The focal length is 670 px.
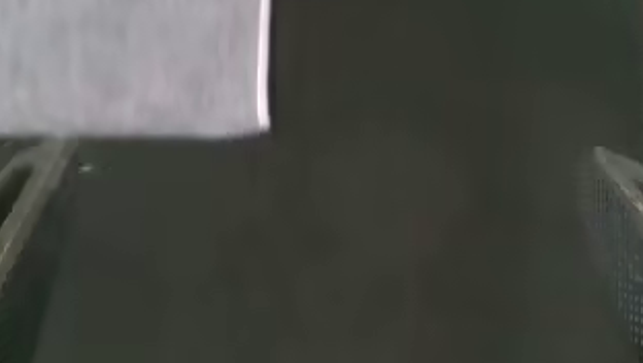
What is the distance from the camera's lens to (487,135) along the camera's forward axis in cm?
40.4

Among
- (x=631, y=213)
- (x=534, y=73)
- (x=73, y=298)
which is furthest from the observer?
(x=534, y=73)

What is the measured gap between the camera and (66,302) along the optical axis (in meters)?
0.362

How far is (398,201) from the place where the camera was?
1.284 ft

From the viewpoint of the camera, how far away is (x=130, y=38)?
392 mm

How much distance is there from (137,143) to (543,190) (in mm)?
238

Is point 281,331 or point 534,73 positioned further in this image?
point 534,73

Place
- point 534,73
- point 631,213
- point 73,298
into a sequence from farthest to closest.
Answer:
point 534,73 → point 73,298 → point 631,213

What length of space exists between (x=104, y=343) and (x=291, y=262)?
0.113 metres

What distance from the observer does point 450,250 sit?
1.275 ft

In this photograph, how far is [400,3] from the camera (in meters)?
0.414

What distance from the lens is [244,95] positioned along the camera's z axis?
1.291 feet

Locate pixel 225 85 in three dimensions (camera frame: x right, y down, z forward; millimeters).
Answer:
(-57, -56, 393)

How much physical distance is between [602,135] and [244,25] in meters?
0.223

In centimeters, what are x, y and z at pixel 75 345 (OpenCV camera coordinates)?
(-13.6, 9.0, 35.8)

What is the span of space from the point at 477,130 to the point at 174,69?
0.599 ft

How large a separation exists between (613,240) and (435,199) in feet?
0.916

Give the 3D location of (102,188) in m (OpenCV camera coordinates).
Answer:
(-0.126, 0.004, 0.376)

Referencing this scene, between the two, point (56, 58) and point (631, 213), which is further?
point (56, 58)

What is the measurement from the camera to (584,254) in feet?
1.300

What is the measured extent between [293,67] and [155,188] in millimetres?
109

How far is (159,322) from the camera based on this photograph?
1.201 ft
